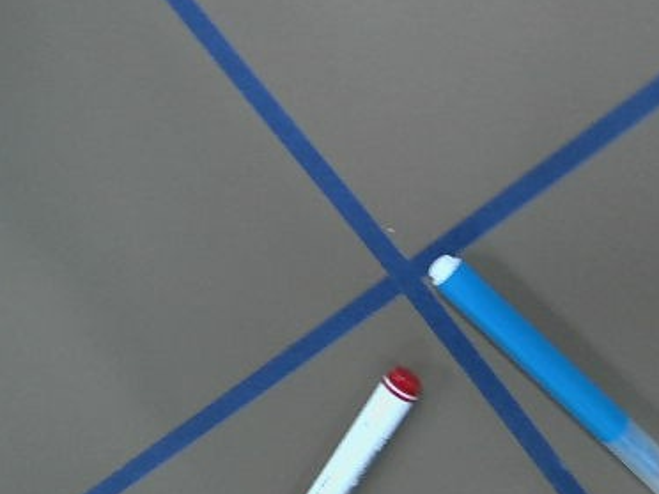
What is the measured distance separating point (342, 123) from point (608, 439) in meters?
0.170

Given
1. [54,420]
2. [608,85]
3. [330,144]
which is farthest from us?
[54,420]

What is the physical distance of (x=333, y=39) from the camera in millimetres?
346

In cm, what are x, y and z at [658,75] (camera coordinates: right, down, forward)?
(12.8, -6.7, 32.6)

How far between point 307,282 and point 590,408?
12.8 centimetres

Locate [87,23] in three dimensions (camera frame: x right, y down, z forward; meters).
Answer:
(-0.111, -0.103, 0.365)

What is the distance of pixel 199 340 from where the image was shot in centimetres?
38.1

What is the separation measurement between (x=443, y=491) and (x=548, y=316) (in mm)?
92

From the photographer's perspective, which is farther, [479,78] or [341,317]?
[341,317]

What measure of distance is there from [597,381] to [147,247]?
0.675 ft

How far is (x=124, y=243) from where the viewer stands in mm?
380

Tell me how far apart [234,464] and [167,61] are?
191 mm

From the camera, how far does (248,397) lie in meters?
0.382

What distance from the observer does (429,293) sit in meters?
0.358

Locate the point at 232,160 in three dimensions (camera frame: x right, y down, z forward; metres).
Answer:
(-0.043, -0.039, 0.363)

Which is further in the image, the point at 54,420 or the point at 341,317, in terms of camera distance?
the point at 54,420

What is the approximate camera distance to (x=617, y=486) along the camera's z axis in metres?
0.357

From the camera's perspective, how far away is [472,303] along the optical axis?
34.2 cm

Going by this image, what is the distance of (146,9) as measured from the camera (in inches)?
14.13

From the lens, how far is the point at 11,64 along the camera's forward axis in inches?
14.78

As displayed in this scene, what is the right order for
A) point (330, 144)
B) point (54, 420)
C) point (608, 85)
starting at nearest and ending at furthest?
point (608, 85) → point (330, 144) → point (54, 420)

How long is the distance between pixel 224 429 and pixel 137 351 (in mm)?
55
